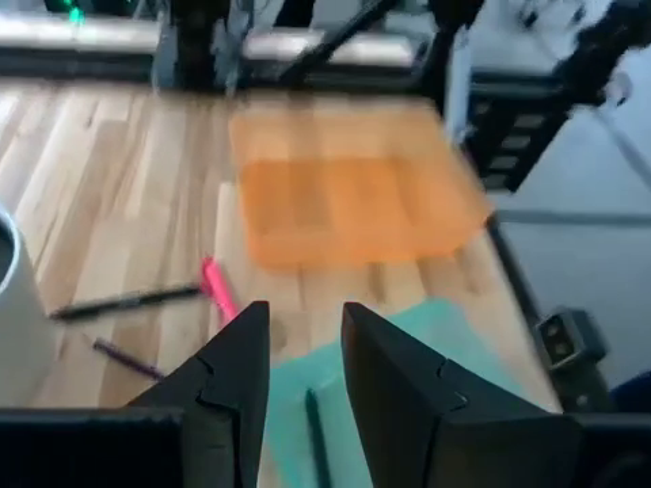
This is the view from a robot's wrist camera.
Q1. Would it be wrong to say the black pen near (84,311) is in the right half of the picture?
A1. yes

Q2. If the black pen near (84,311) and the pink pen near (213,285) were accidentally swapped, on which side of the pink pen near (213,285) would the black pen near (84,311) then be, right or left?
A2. right

